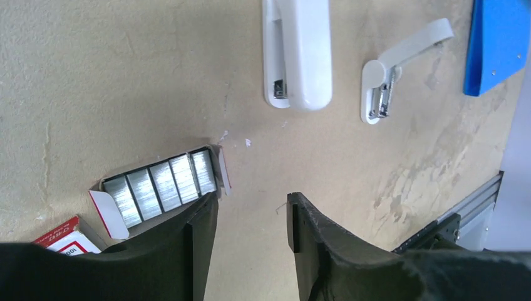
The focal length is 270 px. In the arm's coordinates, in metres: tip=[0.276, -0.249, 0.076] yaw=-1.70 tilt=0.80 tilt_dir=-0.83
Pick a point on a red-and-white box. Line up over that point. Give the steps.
Red-and-white box: pixel (72, 239)
Spot straight below the gripper: (216, 172)
Error right in the image ≈ -0.088 m
Error up in the image ≈ -0.023 m
Image right, in the arm's axes = (cos(yaw), sin(yaw)) = (cos(-1.70), sin(-1.70)) = (-0.129, -0.992)
Image up, in the arm's axes = (-sin(yaw), cos(yaw)) = (0.992, -0.129)
Move = error right × image right + error up × image up = -0.088 × (-0.129, -0.992) + (-0.023) × (0.992, -0.129) = (-0.011, 0.090) m
New position = tip + move = (0.276, -0.249) + (-0.011, 0.090) = (0.265, -0.159) m
Length of the move = √((-0.011)² + 0.090²) = 0.091 m
Lined up already (within 0.02 m)? 0.091 ≥ 0.02, so no
